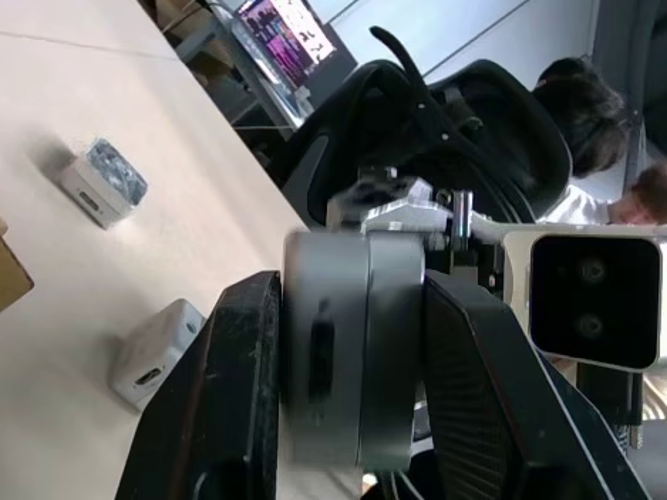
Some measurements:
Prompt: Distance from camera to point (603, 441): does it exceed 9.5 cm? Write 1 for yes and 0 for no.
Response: 0

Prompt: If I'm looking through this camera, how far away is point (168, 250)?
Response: 35.8 cm

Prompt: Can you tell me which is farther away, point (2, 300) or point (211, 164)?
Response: point (211, 164)

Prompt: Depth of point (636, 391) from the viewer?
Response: 17.5 cm

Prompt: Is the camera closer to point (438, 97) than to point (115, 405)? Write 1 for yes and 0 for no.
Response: 0

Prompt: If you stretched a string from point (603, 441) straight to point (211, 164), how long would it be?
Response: 51.4 cm

